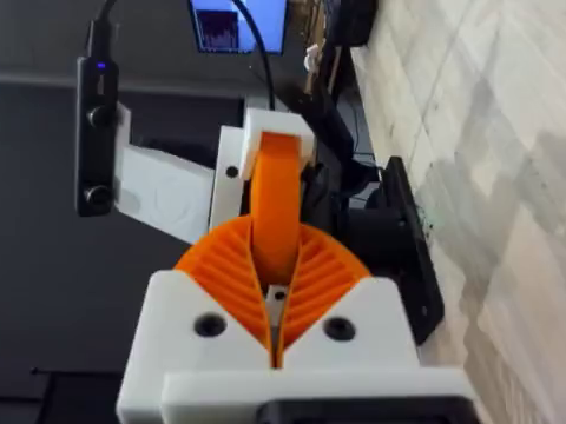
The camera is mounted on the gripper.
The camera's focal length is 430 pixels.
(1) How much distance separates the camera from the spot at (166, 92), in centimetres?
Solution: 350 cm
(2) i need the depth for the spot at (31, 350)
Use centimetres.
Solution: 209 cm
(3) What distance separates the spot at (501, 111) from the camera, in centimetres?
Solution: 31 cm
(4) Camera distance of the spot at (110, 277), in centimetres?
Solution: 237 cm
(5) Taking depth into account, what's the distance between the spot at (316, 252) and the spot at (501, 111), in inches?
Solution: 8 in
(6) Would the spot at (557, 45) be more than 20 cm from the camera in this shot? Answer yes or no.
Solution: yes
